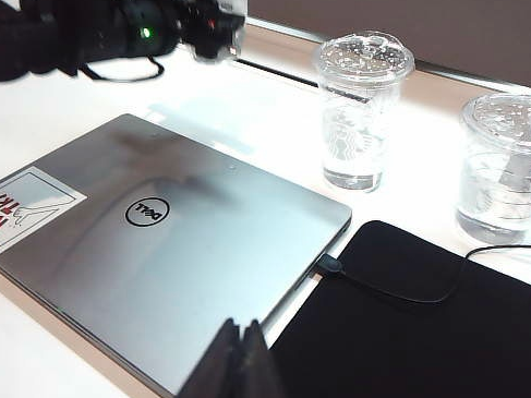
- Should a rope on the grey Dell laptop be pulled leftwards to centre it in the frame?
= no
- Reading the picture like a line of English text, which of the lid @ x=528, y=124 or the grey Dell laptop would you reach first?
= the grey Dell laptop
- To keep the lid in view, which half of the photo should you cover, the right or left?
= left
